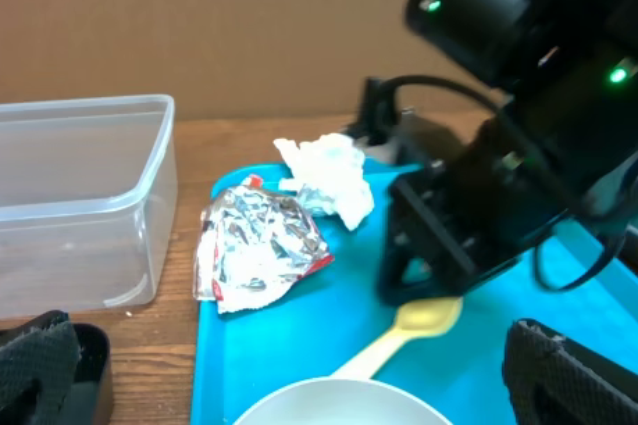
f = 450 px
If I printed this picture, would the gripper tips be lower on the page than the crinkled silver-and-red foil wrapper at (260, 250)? yes
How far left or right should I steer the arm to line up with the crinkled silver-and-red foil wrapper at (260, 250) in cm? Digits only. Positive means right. -2.2
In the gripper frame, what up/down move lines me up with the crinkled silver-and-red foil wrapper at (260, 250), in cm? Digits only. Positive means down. 11.3
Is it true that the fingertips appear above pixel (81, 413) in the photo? yes
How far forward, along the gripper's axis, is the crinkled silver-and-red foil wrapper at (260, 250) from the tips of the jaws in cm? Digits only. 19.0
